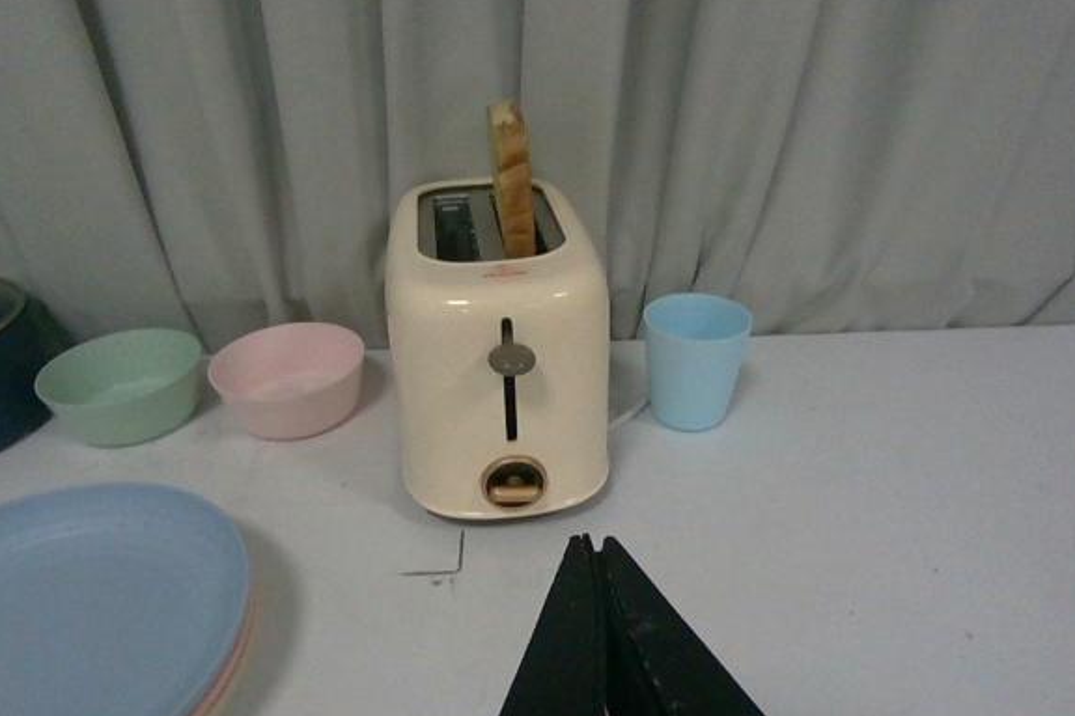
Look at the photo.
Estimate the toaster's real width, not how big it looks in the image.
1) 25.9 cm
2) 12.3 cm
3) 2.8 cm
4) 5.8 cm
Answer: 2
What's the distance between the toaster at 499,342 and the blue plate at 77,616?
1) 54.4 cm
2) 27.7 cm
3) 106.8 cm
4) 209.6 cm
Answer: 2
